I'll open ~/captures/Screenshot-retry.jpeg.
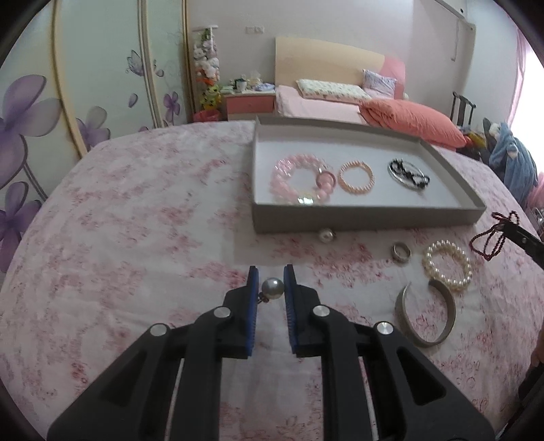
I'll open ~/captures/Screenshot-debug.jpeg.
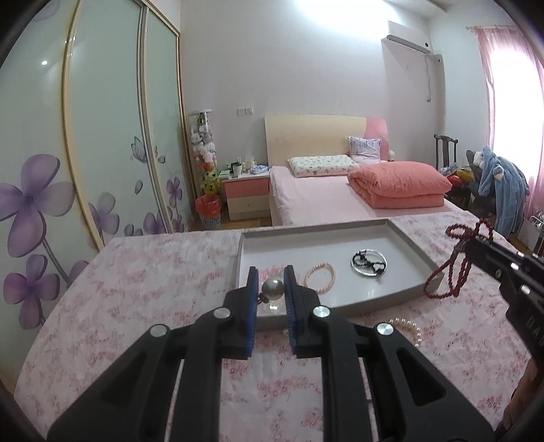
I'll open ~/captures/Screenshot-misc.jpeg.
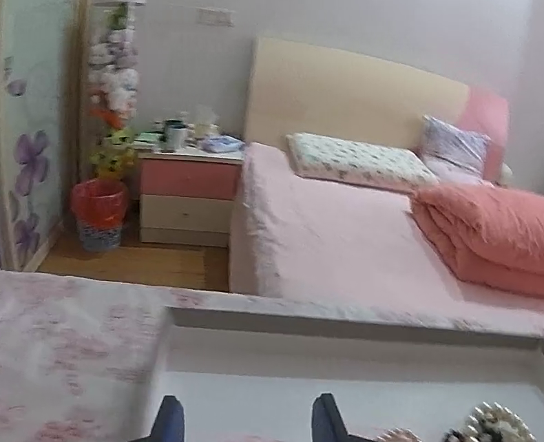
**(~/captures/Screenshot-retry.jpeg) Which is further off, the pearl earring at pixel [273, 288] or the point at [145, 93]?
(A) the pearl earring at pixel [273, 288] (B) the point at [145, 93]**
(B) the point at [145, 93]

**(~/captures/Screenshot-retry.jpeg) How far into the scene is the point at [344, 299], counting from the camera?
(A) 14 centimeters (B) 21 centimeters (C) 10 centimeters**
(A) 14 centimeters

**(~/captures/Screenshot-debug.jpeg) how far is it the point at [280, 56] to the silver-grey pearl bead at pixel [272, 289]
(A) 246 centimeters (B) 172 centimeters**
(A) 246 centimeters

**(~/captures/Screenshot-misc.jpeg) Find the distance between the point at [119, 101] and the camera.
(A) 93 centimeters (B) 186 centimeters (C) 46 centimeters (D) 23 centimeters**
(B) 186 centimeters

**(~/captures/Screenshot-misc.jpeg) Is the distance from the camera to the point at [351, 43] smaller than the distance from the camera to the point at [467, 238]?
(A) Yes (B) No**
(B) No

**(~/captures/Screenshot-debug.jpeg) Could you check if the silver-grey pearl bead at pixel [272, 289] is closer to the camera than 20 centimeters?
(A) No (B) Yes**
(B) Yes

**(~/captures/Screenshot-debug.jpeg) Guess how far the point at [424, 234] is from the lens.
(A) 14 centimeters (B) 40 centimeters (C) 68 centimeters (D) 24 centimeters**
(B) 40 centimeters

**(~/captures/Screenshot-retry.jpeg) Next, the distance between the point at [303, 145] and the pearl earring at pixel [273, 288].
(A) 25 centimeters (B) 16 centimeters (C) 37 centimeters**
(A) 25 centimeters

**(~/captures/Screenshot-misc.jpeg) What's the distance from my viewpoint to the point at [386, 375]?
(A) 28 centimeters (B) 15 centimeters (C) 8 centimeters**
(A) 28 centimeters

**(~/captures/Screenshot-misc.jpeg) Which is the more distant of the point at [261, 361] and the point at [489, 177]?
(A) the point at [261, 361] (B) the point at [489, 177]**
(B) the point at [489, 177]

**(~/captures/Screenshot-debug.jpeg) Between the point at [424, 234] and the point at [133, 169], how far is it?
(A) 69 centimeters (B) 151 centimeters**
(B) 151 centimeters

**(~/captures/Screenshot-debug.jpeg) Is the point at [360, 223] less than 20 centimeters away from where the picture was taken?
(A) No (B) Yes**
(A) No

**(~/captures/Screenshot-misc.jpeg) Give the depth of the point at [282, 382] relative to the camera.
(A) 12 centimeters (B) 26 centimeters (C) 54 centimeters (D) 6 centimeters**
(B) 26 centimeters

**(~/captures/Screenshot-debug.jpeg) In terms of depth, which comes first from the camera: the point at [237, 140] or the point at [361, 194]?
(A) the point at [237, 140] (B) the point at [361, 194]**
(B) the point at [361, 194]

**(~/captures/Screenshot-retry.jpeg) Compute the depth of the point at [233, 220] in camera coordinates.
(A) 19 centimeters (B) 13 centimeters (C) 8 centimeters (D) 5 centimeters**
(A) 19 centimeters

